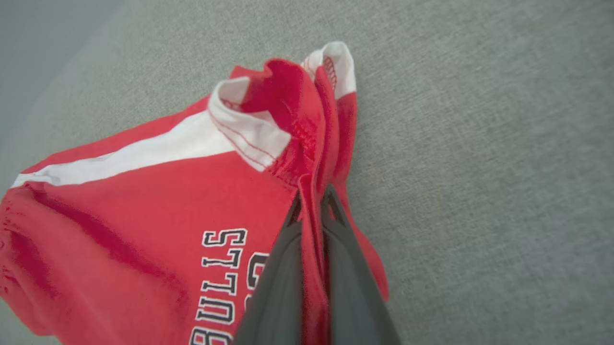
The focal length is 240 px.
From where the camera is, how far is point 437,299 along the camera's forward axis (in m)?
0.10

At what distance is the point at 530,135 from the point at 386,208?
6.7cm

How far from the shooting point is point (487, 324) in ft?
0.31

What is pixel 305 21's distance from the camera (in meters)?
0.14

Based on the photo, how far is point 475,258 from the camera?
3.86 inches

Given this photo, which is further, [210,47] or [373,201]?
[210,47]

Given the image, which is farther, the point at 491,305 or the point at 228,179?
the point at 228,179

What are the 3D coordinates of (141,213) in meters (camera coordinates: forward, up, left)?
(0.164, -0.030, 0.115)

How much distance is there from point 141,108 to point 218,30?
85 millimetres

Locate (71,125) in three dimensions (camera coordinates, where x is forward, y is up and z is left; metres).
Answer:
(0.219, 0.045, 0.227)

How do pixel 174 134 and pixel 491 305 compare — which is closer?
pixel 491 305

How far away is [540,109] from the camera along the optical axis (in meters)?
0.10

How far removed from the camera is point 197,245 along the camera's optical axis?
0.477 ft

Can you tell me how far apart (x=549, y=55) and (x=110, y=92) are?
0.968 feet

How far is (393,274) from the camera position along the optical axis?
4.25 inches

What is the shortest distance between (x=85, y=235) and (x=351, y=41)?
237 millimetres

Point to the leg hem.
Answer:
[249,132]

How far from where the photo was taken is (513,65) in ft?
0.33
